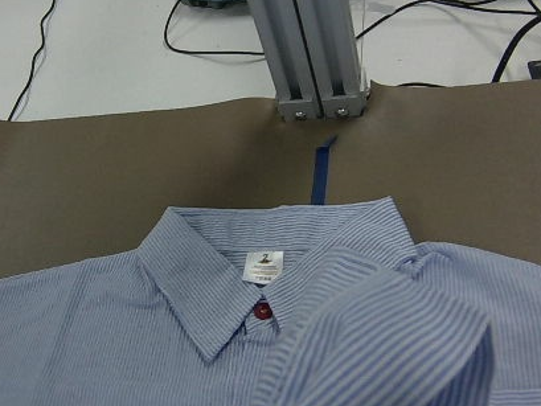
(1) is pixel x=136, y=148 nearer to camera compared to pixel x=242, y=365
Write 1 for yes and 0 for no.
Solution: 0
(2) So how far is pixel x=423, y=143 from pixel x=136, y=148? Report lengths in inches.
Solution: 9.2
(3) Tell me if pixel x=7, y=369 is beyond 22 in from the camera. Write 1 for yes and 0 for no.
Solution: 0
